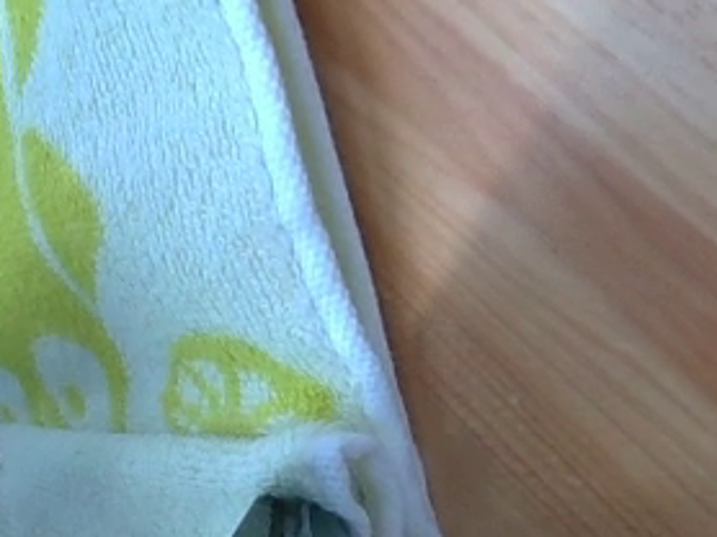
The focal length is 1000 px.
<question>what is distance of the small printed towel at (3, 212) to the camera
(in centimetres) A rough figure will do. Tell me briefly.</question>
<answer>Along the camera's viewing axis, the small printed towel at (3, 212) is 17 cm out.</answer>
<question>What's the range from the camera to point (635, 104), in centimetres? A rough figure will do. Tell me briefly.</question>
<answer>The distance from the camera to point (635, 104) is 10 cm.</answer>
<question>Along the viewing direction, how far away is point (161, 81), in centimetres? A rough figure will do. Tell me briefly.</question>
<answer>From the lens, point (161, 81) is about 14 cm away.</answer>
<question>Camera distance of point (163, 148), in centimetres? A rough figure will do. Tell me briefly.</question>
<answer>In this image, the depth of point (163, 148) is roughly 14 cm.</answer>
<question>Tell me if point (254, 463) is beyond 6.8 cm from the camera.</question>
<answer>yes</answer>
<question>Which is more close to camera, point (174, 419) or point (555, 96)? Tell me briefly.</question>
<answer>In the comparison between point (174, 419) and point (555, 96), the closer to the camera is point (555, 96).</answer>
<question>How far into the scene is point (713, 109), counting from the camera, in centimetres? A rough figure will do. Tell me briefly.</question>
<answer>The distance between the lens and point (713, 109) is 10 cm.</answer>
